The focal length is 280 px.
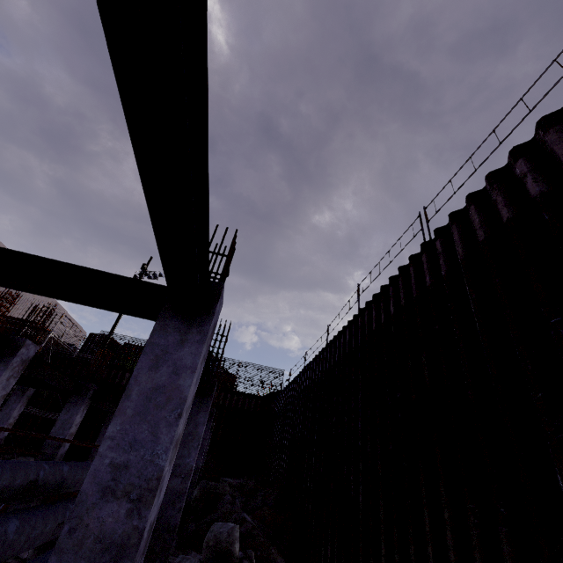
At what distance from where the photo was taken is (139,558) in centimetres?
235

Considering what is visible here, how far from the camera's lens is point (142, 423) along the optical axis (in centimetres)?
267

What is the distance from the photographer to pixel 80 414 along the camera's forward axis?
10984 mm

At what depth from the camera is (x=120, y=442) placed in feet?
8.38

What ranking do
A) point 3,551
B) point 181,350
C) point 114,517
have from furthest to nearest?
point 3,551
point 181,350
point 114,517

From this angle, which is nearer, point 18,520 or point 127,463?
point 127,463

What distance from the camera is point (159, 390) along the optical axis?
2.85m

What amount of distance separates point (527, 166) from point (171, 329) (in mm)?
5747

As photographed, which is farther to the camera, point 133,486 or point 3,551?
point 3,551

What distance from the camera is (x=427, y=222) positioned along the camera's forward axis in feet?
23.9

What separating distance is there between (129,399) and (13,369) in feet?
22.7

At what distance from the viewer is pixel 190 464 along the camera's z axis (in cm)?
662

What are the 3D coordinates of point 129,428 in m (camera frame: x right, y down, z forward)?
(-1.41, 1.37, 2.62)

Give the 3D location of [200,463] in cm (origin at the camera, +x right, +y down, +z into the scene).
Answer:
(-311, 695, 1077)

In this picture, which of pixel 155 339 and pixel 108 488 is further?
pixel 155 339

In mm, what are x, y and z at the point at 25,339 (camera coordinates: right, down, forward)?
(-6661, 1520, 7312)

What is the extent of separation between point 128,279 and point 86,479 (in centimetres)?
212

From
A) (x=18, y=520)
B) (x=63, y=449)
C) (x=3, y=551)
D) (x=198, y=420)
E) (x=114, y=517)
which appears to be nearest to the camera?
(x=114, y=517)

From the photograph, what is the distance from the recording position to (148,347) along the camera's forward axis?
3.04 meters

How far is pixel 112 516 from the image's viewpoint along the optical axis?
228 cm

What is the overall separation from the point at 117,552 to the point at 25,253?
3.35 m

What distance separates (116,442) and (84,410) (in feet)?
37.1

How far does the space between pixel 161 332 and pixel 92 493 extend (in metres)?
1.45
